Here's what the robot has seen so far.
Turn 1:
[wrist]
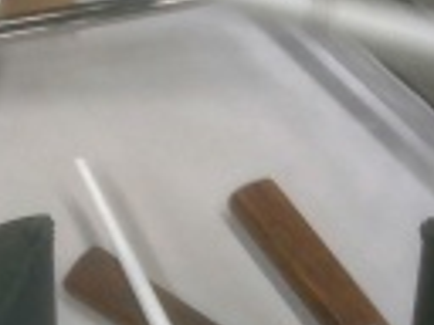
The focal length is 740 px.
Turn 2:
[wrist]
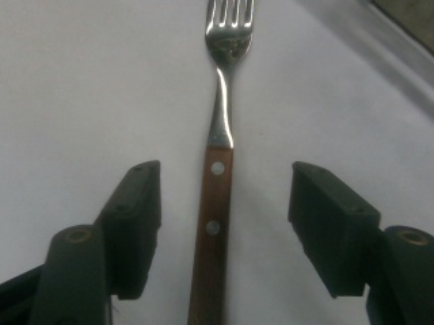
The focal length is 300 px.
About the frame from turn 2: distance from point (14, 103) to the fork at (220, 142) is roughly 114 millimeters
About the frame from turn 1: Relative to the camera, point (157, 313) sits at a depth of 198 millimeters.
